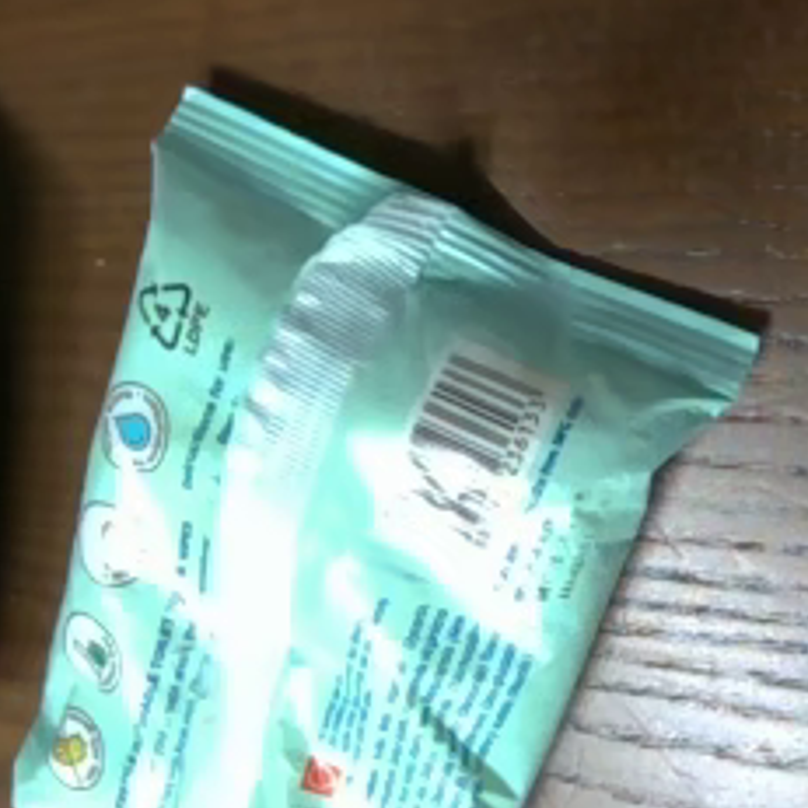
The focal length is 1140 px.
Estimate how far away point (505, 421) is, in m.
0.139
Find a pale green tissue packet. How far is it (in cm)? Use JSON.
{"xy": [400, 407], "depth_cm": 14.1}
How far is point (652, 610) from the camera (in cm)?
15.5
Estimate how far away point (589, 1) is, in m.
0.138
